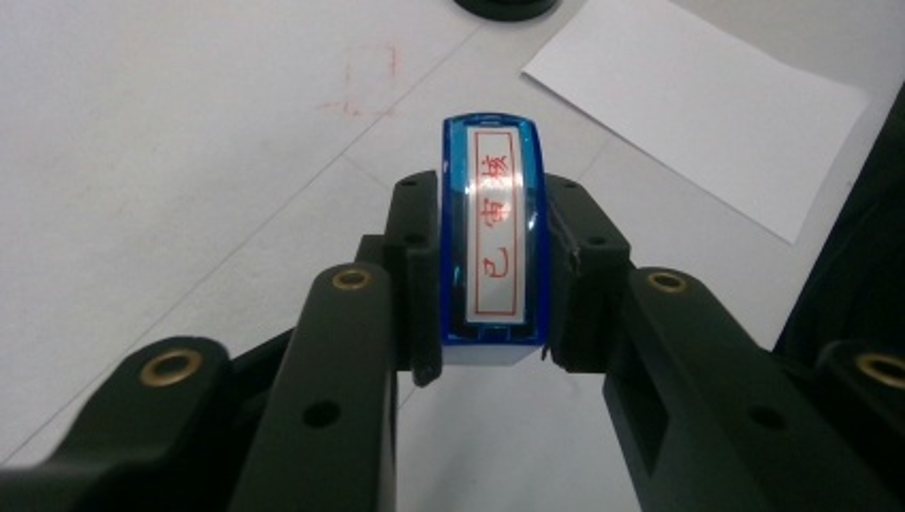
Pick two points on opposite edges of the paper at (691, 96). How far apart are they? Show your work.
Real size ≈ 15.1 cm
Endpoints: (563, 29), (830, 169)
Size in the image = √((830 − 563)² + (169 − 29)²) = 301 px
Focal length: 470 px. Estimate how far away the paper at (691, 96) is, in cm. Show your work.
Depth = focal length × real size / size in the image = 470 × 15.1 / 301 = 23.6 cm
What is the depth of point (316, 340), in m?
0.065
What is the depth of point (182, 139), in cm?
20.5
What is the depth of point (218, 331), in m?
0.176
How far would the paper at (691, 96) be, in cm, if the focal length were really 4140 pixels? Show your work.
Depth = focal length × real size / size in the image = 4140 × 15.1 / 301 = 207.7 cm
